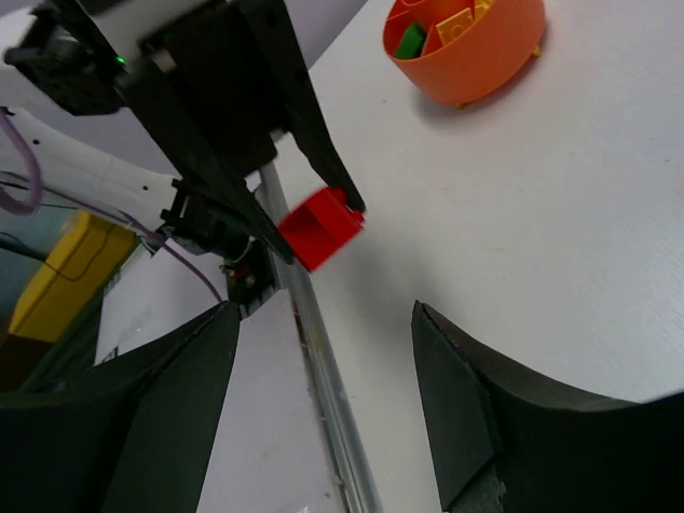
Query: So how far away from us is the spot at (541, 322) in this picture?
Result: 0.33 meters.
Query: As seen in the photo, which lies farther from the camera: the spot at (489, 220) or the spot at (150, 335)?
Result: The spot at (150, 335).
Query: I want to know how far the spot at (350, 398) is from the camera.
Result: 0.43 meters.
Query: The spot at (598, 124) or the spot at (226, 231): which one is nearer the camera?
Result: The spot at (598, 124).
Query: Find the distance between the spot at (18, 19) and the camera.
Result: 0.32 meters.
